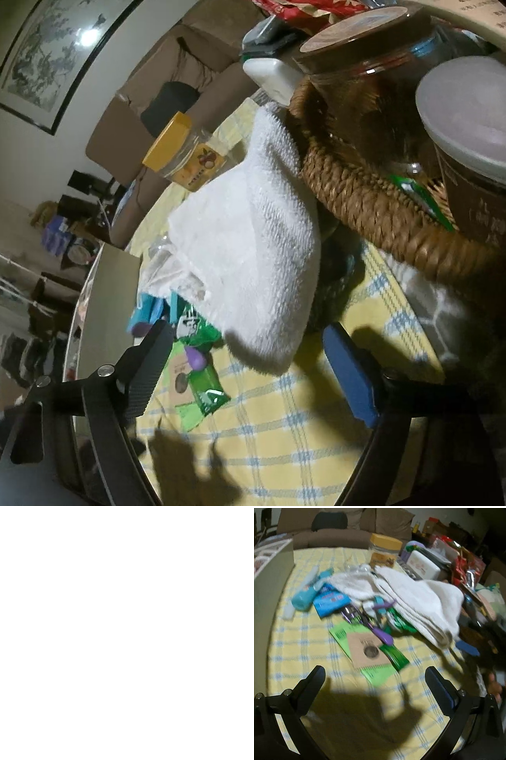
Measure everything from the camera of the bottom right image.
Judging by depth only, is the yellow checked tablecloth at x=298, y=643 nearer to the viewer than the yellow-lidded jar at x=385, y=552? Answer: Yes
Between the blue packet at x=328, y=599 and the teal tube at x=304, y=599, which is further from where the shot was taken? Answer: blue packet
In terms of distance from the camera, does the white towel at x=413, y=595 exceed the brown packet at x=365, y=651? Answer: Yes
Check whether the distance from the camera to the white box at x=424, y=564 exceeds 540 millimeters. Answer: No
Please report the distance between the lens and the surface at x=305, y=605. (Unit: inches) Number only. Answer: 7.1
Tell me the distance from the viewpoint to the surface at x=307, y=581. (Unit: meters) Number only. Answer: 0.230
